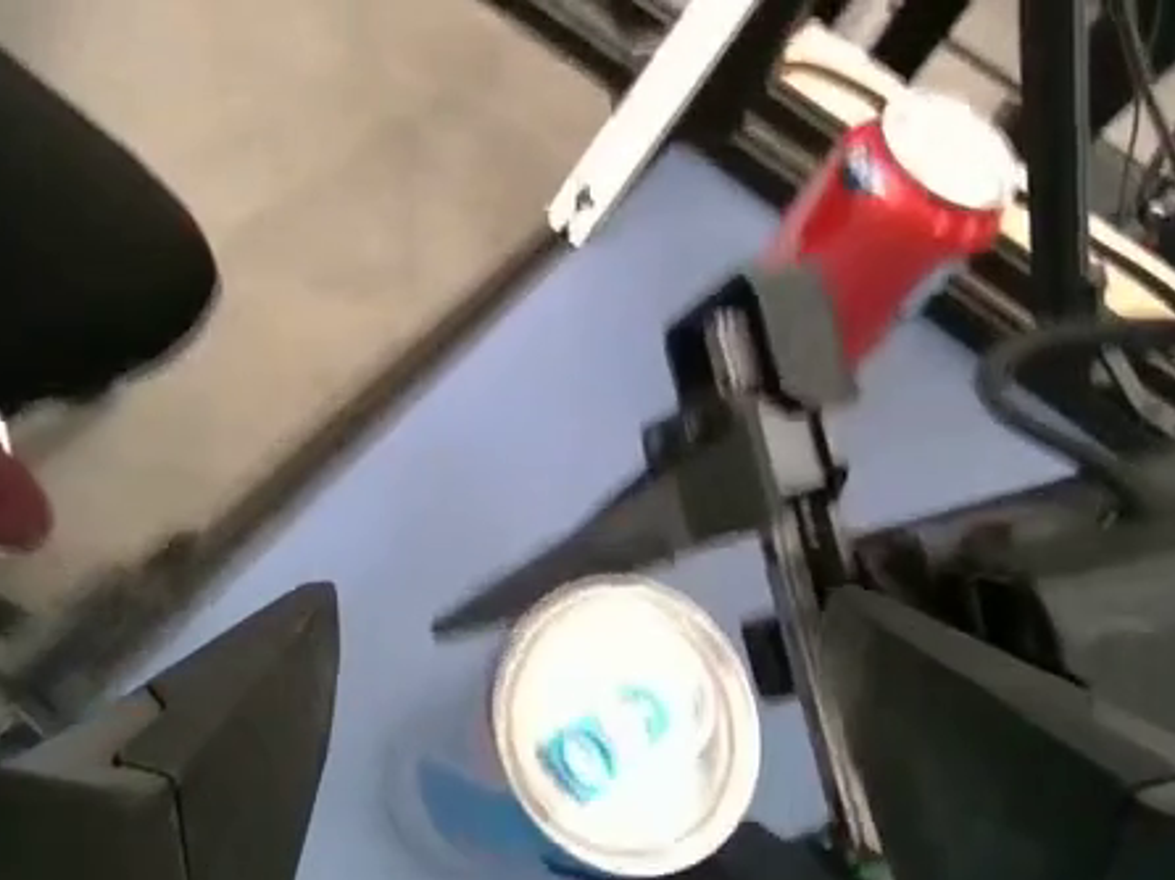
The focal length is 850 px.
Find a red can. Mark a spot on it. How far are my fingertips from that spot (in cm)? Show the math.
Where the fingertips would meet: pixel (596, 624), depth ≈ 10.9 cm
Red can: pixel (894, 212), depth ≈ 29.4 cm
Ahead = object depth - fingertip depth = 29.4 - 10.9 = 18.5 cm
Right of the fingertips ≈ 12.2 cm
Down from the fingertips ≈ -11.1 cm
Straight-line distance = √(ahead² + right² + down²) = √(18.5² + 12.2² + (-11.1)²) = 24.8 cm
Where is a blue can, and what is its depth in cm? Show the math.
Position in the image: (578, 775)
Edge pixels: (575, 586), (575, 873)
Size in the image = 873 - 586 = 287 px
Actual size ≈ 5.0 cm
Distance = focal length × actual size / size in the image = 850 × 5.0 / 287 = 14.8 cm
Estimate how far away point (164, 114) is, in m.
1.393
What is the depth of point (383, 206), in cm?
141.6
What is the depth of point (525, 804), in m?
0.147
